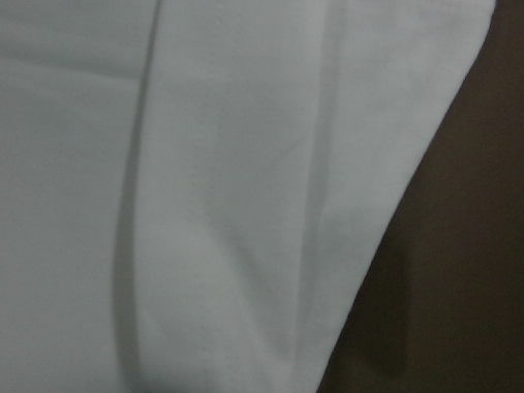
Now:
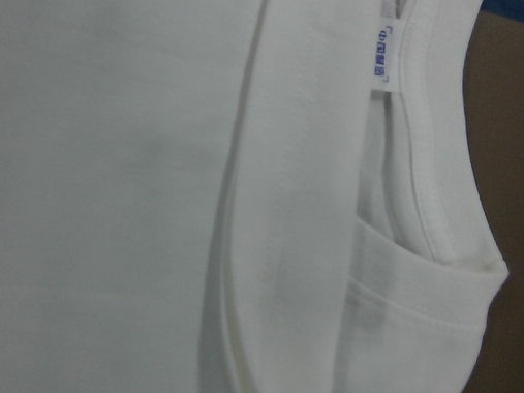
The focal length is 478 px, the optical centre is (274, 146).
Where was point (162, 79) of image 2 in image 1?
out of view
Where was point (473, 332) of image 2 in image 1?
[483, 11]
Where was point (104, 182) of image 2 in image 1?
out of view
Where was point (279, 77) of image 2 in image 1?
out of view
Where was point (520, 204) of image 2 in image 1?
out of view
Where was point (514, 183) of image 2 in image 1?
out of view
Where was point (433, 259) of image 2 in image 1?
out of view
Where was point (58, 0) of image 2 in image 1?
out of view
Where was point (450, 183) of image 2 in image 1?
out of view
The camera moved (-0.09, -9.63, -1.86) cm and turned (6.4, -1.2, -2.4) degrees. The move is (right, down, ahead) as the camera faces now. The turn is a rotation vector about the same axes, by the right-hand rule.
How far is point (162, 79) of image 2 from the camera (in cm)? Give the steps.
In image 1: out of view, so can't triangulate
Depth: about 16.6 cm
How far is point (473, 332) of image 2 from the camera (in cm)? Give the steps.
In image 1: (483, 11)
Lens distortion: small
With the camera's turn undone = (483, 11) rotated by (-6.4, 1.2, 2.4) degrees = (494, 75)
Disparity in y = 75 - 332 = -257 px
Pixels from centre = 75 - 146 = -71 px
Depth = (focal length * move down - pixels from centre * move ahead) / disparity = (478 * (-9.63) - (-71) * (-1.86)) / (-257) = (-4603.14 - 132.06) / (-257) = -4735.2 / (-257) = 18.4 cm
